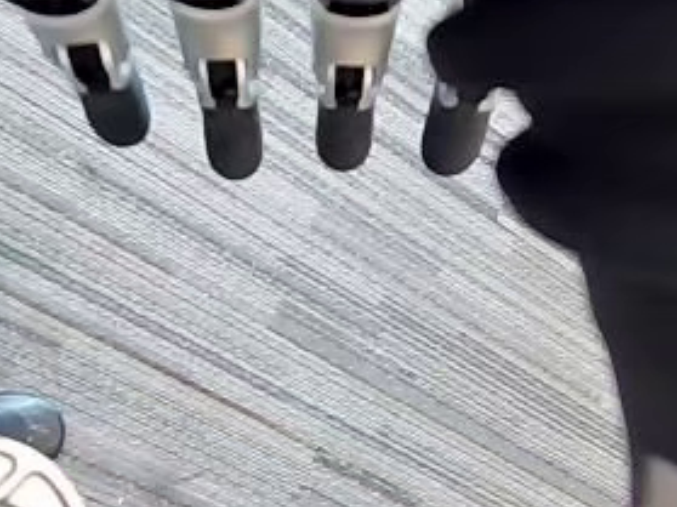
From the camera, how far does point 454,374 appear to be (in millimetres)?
711

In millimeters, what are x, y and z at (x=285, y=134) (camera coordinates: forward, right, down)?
(676, -51, -110)

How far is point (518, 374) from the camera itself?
74.4 cm

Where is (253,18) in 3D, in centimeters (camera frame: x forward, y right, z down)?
(14.1, -1.7, -4.5)

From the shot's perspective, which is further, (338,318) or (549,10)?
(338,318)

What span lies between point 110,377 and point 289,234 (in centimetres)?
20.0

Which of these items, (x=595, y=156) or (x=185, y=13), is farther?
(x=185, y=13)

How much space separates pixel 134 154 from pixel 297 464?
0.300 metres

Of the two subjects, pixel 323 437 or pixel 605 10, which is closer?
pixel 605 10

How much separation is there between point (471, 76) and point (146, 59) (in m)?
0.612

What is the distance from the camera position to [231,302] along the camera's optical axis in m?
0.625

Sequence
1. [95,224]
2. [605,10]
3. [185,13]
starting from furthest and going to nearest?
[95,224] > [185,13] > [605,10]

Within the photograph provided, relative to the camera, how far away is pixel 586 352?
0.790 metres

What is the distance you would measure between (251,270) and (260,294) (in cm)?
2.3

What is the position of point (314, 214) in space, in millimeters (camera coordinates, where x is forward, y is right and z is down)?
(675, -24, -35)

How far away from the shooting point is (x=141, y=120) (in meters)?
0.174

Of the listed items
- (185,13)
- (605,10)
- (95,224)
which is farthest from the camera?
(95,224)

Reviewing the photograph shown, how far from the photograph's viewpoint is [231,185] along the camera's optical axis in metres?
0.643

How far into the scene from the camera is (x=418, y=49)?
757 millimetres

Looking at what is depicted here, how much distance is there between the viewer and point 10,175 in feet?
1.845

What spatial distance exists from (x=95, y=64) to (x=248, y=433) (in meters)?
0.508

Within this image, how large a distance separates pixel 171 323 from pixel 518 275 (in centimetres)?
36.8

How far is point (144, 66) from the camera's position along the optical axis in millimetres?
624
